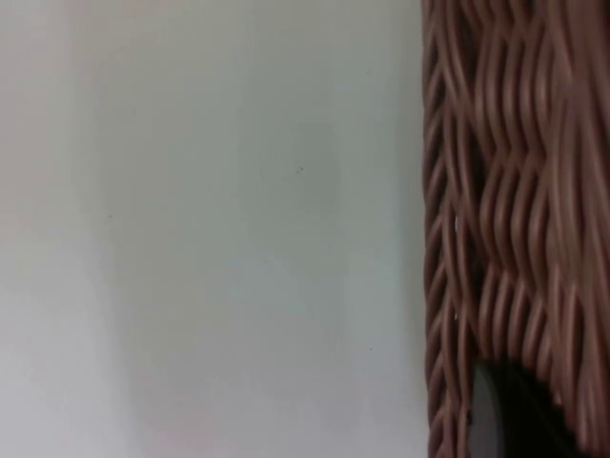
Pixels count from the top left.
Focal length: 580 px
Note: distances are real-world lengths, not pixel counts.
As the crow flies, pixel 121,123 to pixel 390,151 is 12 centimeters.
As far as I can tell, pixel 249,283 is 25 centimeters from the camera.
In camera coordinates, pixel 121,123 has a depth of 23 centimeters.
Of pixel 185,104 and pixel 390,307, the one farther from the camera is pixel 390,307.
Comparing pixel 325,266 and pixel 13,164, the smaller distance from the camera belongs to pixel 13,164.
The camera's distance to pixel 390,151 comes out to 27 centimeters.
